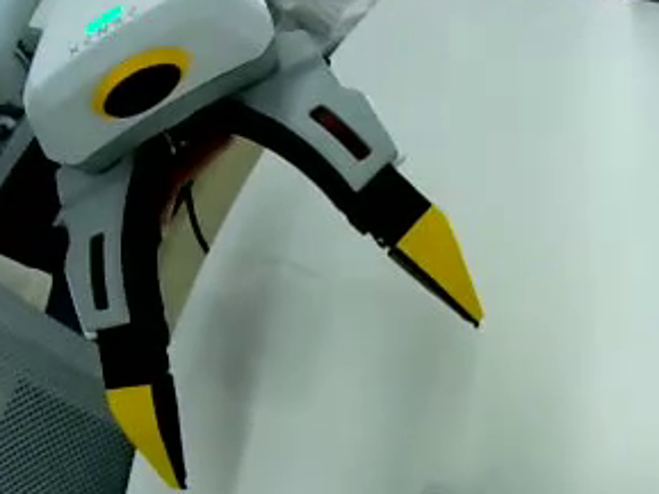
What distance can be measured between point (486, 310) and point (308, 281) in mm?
105

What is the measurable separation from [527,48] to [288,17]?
47.7 cm

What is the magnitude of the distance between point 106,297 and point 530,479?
0.19 meters

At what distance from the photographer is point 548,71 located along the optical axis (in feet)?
1.11

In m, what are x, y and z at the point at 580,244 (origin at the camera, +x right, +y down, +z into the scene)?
(0.132, -0.005, 0.234)

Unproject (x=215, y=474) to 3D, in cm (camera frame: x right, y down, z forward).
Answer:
(-6.7, 11.2, 23.3)

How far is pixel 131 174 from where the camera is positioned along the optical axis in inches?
6.54

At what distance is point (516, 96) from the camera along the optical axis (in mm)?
328

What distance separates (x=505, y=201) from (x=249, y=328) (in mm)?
164

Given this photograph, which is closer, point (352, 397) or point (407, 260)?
point (407, 260)

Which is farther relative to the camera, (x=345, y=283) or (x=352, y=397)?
(x=345, y=283)

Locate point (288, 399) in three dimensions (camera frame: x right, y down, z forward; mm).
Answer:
(-23, 76, 242)

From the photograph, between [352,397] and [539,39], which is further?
[539,39]

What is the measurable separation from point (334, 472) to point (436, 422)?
0.06 metres

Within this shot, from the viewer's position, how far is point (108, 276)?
0.544ft

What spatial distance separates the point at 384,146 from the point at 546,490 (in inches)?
6.07

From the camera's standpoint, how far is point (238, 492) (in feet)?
0.73

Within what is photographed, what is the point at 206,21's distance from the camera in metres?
0.11

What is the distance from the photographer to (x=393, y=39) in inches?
17.11

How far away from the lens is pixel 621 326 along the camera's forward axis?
0.20m

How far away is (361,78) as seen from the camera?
0.40m

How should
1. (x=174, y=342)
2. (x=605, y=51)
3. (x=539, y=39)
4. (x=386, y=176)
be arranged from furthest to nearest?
(x=539, y=39) → (x=605, y=51) → (x=174, y=342) → (x=386, y=176)

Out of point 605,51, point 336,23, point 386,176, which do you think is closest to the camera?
point 386,176
